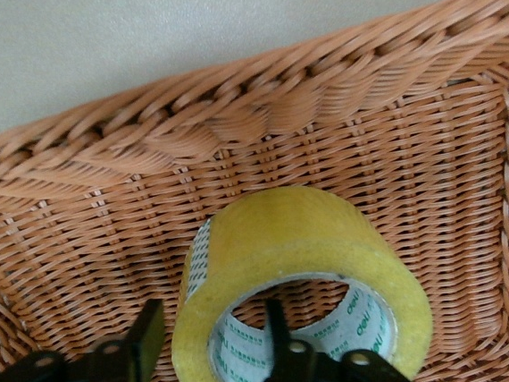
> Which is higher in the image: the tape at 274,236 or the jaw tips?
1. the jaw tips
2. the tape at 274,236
2
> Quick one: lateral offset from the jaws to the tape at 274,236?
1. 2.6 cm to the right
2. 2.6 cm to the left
1
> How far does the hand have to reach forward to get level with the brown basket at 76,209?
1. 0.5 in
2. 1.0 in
1
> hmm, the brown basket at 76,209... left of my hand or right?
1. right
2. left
2
